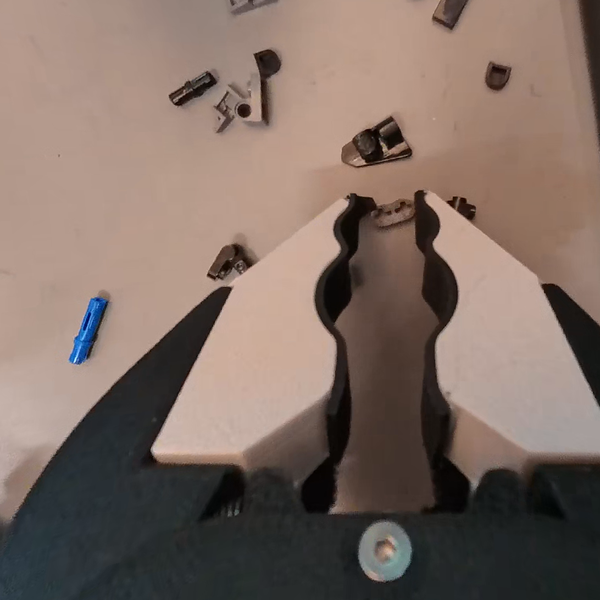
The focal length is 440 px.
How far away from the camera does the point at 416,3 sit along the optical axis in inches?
5.26

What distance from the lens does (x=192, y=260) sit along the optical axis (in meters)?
0.168

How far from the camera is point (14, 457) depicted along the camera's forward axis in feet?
0.646

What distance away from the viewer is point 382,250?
5.97 inches

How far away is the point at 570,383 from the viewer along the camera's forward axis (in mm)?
67

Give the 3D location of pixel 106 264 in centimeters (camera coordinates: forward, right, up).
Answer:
(17.6, -6.6, 1.5)

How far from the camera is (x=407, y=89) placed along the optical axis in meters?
0.139

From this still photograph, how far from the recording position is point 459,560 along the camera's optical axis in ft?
0.163

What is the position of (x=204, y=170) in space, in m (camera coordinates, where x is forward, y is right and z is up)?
(0.161, -0.031, 0.048)

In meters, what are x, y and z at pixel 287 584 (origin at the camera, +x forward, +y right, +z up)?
(0.052, 0.000, -0.029)

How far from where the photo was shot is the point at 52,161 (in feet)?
0.570

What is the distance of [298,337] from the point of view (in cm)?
8.5
